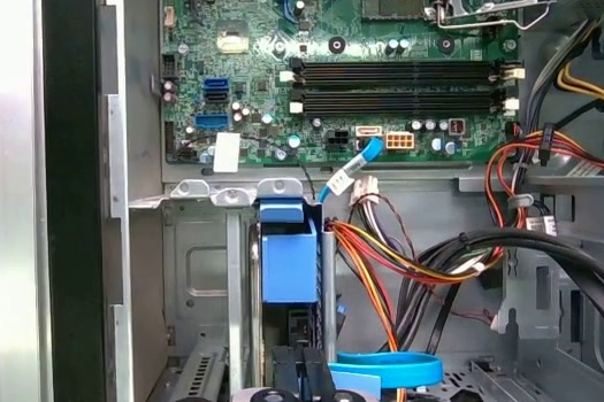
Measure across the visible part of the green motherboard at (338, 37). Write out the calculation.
Real size: about 24.7 cm
Edges: (162, 37), (518, 37)
Size in pixels = 518 - 162 = 356 px
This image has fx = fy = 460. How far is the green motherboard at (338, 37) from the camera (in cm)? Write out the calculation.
Distance from the camera = focal length * real size / size in pixels = 460 * 24.7 / 356 = 31.9 cm
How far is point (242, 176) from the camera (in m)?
0.32
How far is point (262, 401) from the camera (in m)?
0.11
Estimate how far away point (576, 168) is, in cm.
27.9
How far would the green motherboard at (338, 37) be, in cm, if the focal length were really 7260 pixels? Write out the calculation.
Distance from the camera = focal length * real size / size in pixels = 7260 * 24.7 / 356 = 503.7 cm
